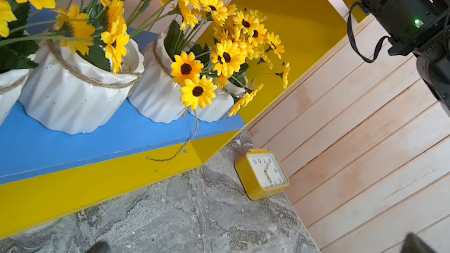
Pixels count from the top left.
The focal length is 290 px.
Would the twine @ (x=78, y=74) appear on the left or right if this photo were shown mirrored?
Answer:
right
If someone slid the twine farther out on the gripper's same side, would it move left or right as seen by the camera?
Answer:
left
